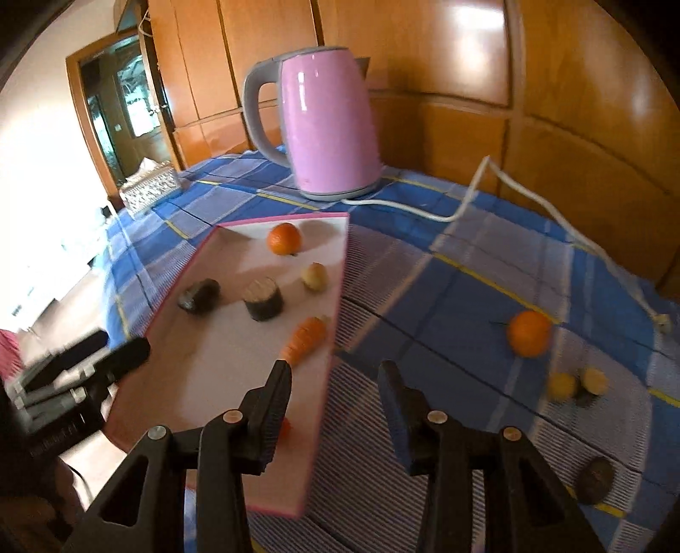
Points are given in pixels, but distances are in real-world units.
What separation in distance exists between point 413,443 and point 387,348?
0.461 ft

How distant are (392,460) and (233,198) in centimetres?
49.9

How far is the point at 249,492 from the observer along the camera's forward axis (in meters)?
0.133

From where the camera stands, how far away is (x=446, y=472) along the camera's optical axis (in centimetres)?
5.1

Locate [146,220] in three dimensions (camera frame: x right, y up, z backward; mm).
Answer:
(-469, 189, -510)

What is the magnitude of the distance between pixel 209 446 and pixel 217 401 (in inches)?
5.55

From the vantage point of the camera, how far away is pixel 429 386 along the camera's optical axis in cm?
18.1

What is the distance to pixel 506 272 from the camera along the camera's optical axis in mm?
248

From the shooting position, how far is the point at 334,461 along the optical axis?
0.492 ft

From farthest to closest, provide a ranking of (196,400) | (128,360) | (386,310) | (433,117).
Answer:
(433,117) → (386,310) → (196,400) → (128,360)

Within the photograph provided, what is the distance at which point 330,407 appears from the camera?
0.177m

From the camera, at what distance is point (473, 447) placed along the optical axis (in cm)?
6.2

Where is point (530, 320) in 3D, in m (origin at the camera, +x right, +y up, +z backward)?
(0.160, -0.020, -0.169)

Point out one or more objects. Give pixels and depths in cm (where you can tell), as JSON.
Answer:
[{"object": "dark avocado", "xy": [198, 296], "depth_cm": 23.3}, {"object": "carrot", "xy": [304, 340], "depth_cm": 19.8}, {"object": "dark fruit", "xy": [594, 481]}, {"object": "pink-rimmed white tray", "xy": [212, 383], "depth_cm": 19.5}, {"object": "pink kettle", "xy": [327, 123], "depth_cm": 30.0}, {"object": "dark cut cylinder", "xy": [263, 304], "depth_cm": 22.1}]

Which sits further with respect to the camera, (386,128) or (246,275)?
(386,128)

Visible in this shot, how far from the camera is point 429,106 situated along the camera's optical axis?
34.4 cm

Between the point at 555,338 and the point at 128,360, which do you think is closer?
the point at 128,360

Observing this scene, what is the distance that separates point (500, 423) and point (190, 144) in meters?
1.499
